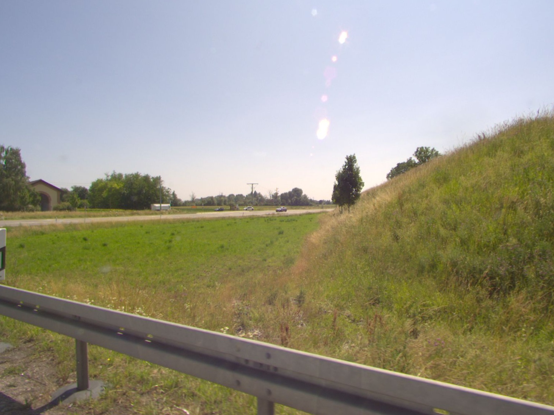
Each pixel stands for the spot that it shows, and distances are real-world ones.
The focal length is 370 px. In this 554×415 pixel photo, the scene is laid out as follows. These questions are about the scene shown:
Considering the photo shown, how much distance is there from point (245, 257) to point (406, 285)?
53.2 ft

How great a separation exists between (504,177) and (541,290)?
605cm

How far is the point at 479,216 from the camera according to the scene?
35.4 ft

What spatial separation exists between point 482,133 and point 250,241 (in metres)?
22.7

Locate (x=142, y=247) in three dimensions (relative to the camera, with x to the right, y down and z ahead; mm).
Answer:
(-11244, 3218, 31782)

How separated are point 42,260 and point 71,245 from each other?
9.27 meters

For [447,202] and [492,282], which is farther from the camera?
[447,202]

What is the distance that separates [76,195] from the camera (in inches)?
3216

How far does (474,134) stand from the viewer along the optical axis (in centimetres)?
1823

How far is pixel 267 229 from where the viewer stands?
51634 millimetres

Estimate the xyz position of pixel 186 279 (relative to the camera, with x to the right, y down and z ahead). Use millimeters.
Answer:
(-4468, 3422, 18571)

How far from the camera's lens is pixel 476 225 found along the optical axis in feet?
35.9

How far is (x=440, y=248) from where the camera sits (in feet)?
35.9

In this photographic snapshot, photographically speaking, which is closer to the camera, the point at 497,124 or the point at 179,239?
the point at 497,124

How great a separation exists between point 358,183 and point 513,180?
1793cm

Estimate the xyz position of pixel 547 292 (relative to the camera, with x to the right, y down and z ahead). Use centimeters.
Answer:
(542, 164, 720)

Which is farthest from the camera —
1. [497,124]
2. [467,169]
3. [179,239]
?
[179,239]

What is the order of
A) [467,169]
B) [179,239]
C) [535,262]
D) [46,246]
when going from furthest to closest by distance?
[179,239] > [46,246] > [467,169] > [535,262]

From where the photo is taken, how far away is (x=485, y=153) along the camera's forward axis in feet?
52.7

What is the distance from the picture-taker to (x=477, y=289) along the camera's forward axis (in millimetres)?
8559

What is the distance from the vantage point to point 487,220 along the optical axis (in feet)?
34.3

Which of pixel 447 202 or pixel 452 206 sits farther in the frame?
pixel 447 202

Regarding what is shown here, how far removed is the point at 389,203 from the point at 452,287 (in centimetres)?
951
